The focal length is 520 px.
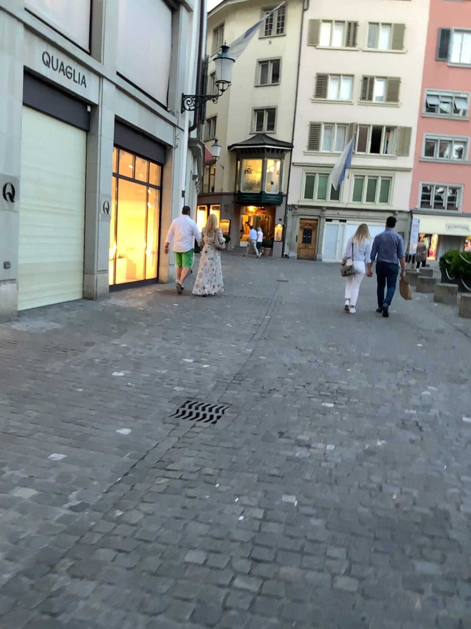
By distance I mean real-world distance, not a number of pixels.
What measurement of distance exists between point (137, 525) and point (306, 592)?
812 millimetres

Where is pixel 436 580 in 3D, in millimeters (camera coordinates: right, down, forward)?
(793, 1066, 2051)

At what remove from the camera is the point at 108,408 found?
12.6 ft

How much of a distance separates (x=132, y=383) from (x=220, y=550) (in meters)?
2.47

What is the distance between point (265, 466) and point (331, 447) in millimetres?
554

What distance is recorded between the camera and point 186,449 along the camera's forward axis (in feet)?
10.5

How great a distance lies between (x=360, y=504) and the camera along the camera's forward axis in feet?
8.59

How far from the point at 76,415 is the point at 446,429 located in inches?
104

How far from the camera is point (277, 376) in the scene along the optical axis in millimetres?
4980

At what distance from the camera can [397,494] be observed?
2.74m

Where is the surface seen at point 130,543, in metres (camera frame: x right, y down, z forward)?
(-0.44, 0.99, 2.20)

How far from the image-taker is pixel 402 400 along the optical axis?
4.44 metres

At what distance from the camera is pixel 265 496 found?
2656 mm

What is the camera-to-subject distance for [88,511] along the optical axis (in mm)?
2445

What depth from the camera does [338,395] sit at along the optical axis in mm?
4465

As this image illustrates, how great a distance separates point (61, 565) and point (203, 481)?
91 cm

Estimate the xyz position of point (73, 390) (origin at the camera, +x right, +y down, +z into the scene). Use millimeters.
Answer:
(-1274, 657, 4141)
